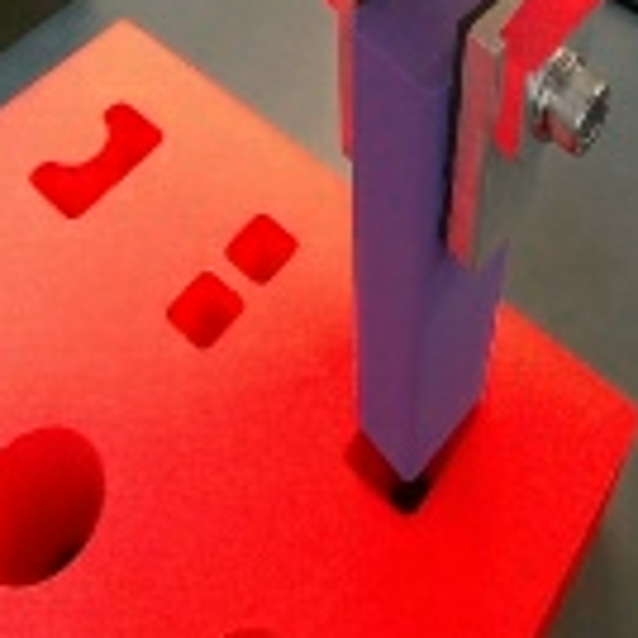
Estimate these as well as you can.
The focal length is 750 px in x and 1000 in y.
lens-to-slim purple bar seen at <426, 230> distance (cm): 14.0
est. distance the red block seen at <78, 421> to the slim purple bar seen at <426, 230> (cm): 11.9
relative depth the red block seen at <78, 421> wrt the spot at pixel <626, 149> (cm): -11.5
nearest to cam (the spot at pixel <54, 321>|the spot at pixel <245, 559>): spot at pixel <245, 559>
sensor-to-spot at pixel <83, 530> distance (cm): 23.5
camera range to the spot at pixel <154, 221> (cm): 25.0
